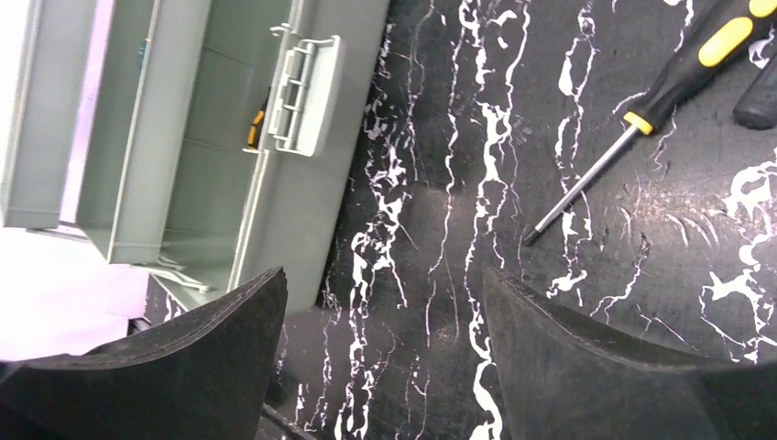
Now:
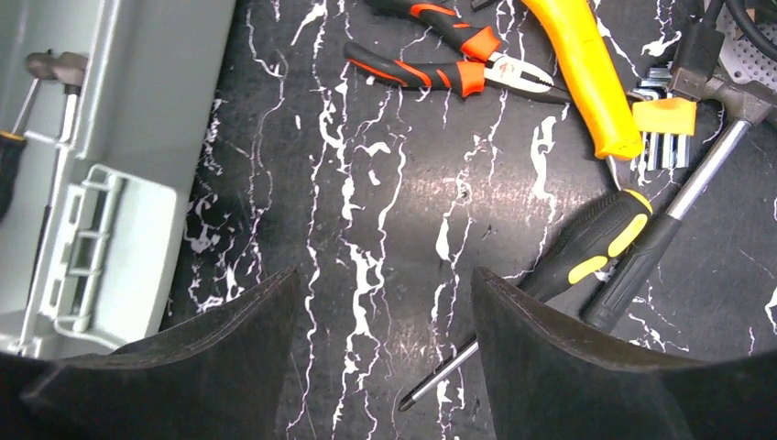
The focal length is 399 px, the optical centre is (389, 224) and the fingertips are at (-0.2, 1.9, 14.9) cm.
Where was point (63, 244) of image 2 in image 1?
[281, 86]
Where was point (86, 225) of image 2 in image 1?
[294, 76]
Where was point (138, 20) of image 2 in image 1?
out of view
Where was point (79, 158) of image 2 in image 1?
[293, 33]
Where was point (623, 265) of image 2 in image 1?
out of view
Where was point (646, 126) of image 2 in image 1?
out of view
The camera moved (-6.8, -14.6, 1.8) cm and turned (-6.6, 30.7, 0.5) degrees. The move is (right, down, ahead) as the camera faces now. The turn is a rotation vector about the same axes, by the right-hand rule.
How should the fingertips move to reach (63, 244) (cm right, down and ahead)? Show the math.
Match in image 1: (281, 86)
Lens distortion: small
With the camera's turn undone = (281, 86) rotated by (6.6, -30.7, -0.5) degrees = (-44, -36)
Shift in y = -36 - 244 = -280 px
Pixels from centre = -36 - 224 = -260 px
Depth = (focal length * move down - pixels from centre * move ahead) / shift = (399 * (-14.6) - (-260) * 1.8) / (-280) = (-5825.4 - (-468)) / (-280) = -5357.4 / (-280) = 19.1 cm
Right of the camera: about -15.8 cm
Down from the camera: about 1.0 cm
Offset = (right, down, depth) - fingertips = (-15.8, 1.0, 19.1) - (-0.2, 1.9, 14.9) = (-15.6, -0.9, 4.2) cm
Between the fingers? no
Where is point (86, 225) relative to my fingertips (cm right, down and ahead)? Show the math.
Match in image 1: (294, 76)
Lens distortion: small
With the camera's turn undone = (294, 76) rotated by (6.6, -30.7, -0.5) degrees = (-19, -45)
Shift in y = -45 - 225 = -270 px
Pixels from centre = -45 - 224 = -269 px
Depth = (focal length * move down - pixels from centre * move ahead) / shift = (399 * (-14.6) - (-269) * 1.8) / (-270) = (-5825.4 - (-484.2)) / (-270) = -5341.2 / (-270) = 19.8 cm
Right of the camera: about -15.3 cm
Down from the camera: about 0.0 cm
Offset = (right, down, depth) - fingertips = (-15.3, 0.0, 19.8) - (-0.2, 1.9, 14.9) = (-15.1, -1.9, 4.9) cm
Between the fingers? no
